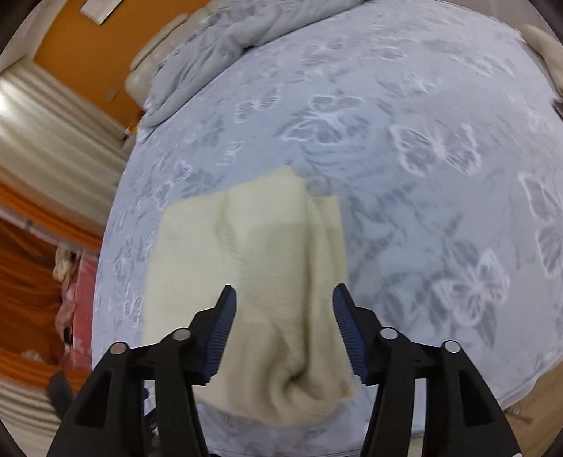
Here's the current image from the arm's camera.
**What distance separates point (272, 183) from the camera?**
Roughly 22.9 cm from the viewpoint.

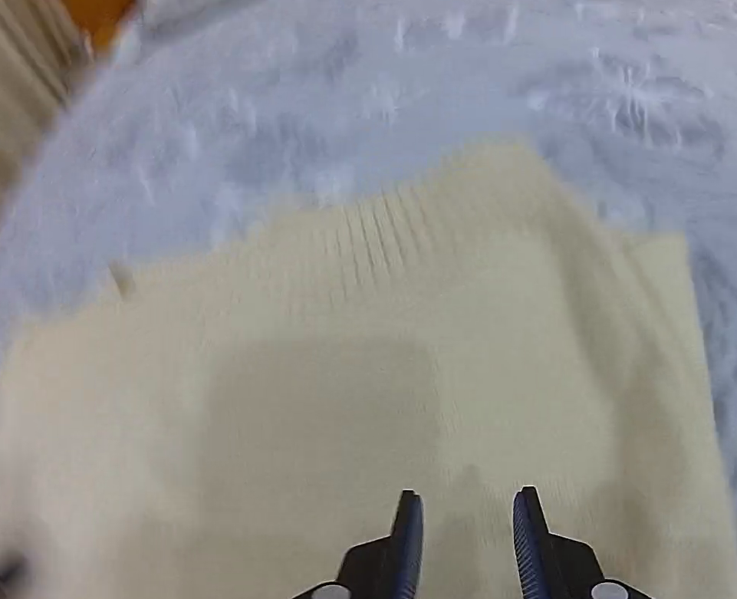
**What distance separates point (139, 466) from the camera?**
Roughly 20.3 cm from the viewpoint.

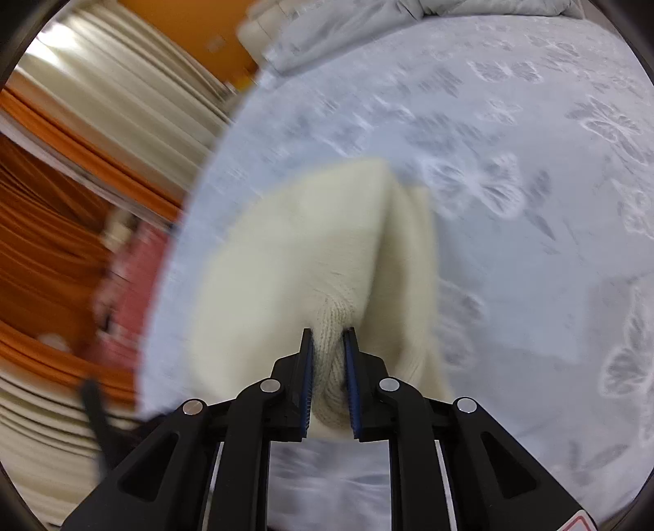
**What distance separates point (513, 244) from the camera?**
Roughly 17.3 cm from the viewpoint.

